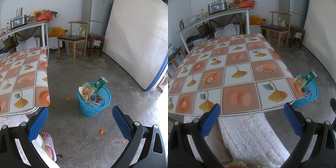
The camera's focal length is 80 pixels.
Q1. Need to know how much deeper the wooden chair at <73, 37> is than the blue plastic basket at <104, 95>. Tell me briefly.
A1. Estimated 48.1 centimeters.

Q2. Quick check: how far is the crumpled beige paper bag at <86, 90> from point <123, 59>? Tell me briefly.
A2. Looks like 106.9 centimeters.

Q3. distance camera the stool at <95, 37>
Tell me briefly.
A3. Roughly 124.9 centimeters.

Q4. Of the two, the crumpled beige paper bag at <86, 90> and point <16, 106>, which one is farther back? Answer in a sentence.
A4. I think the crumpled beige paper bag at <86, 90>.

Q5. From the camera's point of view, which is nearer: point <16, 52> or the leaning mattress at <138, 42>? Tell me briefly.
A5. Point <16, 52>.

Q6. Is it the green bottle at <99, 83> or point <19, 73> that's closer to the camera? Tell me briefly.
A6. point <19, 73>

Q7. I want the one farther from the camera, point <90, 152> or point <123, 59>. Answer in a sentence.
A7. Point <123, 59> sits farther back.

